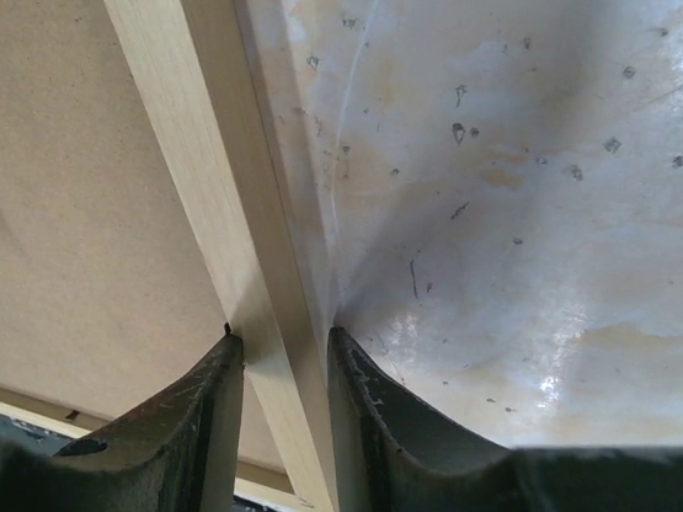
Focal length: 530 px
1. Tell me the distance from the viewpoint to the point at 299,187.
approximately 0.12 m
2. Out of the point at 532,401 and the point at 95,59, which one is the farther away?
the point at 532,401
3. Tell me the depth offset from the point at 282,47 to the point at 624,427.
approximately 0.04 m
4. If I'm looking through this camera, how far away is the point at 601,148?
approximately 0.09 m
